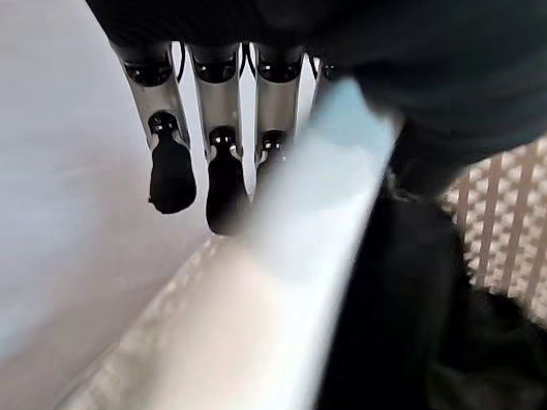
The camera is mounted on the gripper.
Need to know if the spot at <386, 96> is further from the camera than the spot at <250, 327>. Answer yes or no.
=> no
How far does the spot at <322, 309> lie from the point of view of this shot?
=> 0.08m
what is distance between the spot at <322, 309> and the spot at <279, 208>
=> 0.03m
Estimate depth: the spot at <165, 129>.
=> 0.12m
What distance separates the spot at <357, 130> from the camera?
=> 0.08m
Tell me the distance from the viewpoint to the spot at <338, 71>.
=> 0.07m
How much distance separates the camera from the spot at <279, 208>?
=> 0.08m
